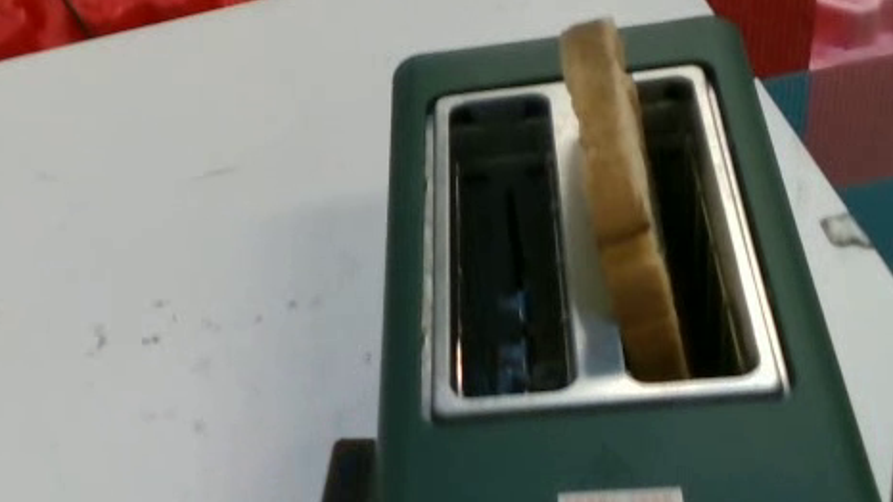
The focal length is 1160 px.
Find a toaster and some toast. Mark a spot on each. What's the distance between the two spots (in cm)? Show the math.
Toaster: at (631, 470), depth: about 29.2 cm
Toast: at (623, 221), depth: about 30.9 cm
Difference in the image plane: about 6.3 cm
Depth difference = 30.9 - 29.2 = 1.7 cm
Distance = sqrt(difference in the image plane^2 + depth difference^2) = sqrt(6.3^2 + 1.7^2) = 6.5 cm
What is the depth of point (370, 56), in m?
0.69
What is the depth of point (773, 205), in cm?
35.0
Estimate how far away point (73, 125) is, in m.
0.70
